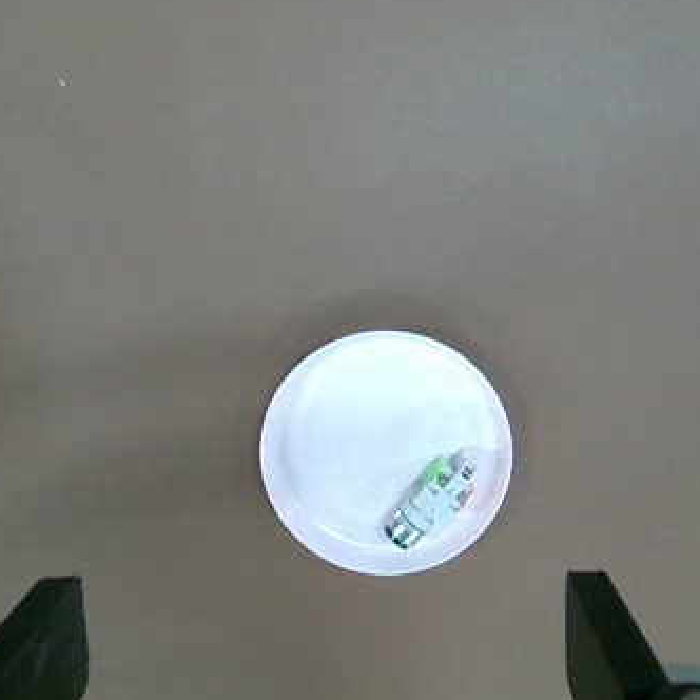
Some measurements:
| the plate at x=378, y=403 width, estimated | 18.4 centimetres. |
